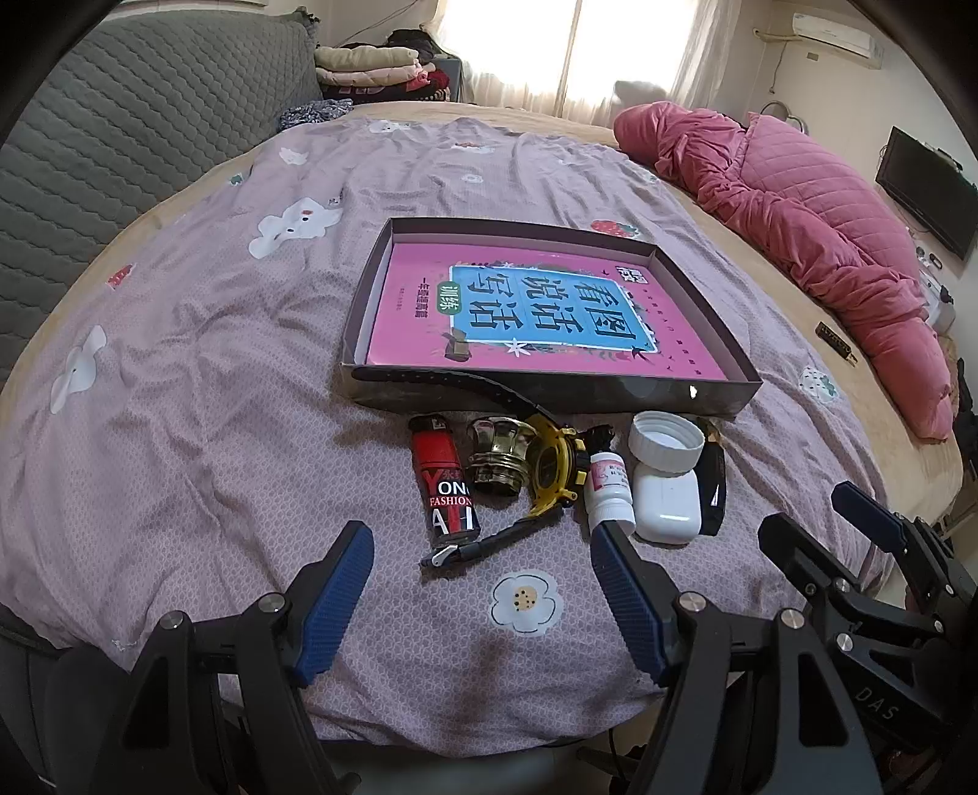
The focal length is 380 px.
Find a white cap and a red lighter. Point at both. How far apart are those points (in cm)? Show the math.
White cap: at (667, 443), depth ~ 22.4 cm
Red lighter: at (453, 523), depth ~ 18.2 cm
Gap across the image ~ 13.9 cm
Depth gap = 22.4 - 18.2 = 4.2 cm
Distance = sqrt(gap across the image**2 + depth gap**2) = sqrt(13.9**2 + 4.2**2) = 14.5 cm
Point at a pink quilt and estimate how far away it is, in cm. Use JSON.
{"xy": [718, 167], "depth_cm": 63.1}
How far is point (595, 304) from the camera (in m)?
0.314
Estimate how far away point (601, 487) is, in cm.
19.5
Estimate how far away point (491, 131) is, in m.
0.733
